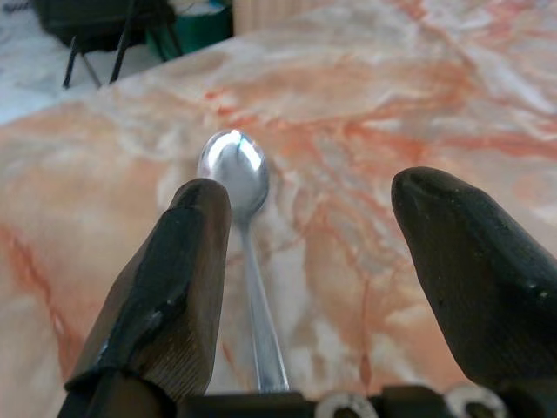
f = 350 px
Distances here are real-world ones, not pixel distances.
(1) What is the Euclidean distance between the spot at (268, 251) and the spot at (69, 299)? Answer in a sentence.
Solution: Measured in 3D, the distance from the spot at (268, 251) to the spot at (69, 299) is 9.9 cm.
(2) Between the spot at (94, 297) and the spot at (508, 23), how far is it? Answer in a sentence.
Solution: Measured point to point, the spot at (508, 23) and the spot at (94, 297) are 48.8 cm apart.
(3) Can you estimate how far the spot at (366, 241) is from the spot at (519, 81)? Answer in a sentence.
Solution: Measured point to point, the spot at (519, 81) and the spot at (366, 241) are 24.6 cm apart.
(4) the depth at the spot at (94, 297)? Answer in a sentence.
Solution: The camera is separated from the spot at (94, 297) by 16.4 cm.
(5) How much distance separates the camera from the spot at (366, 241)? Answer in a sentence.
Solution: The camera is separated from the spot at (366, 241) by 19.4 cm.
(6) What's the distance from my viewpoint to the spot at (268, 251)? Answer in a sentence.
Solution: In camera coordinates, the spot at (268, 251) has a depth of 18.7 cm.
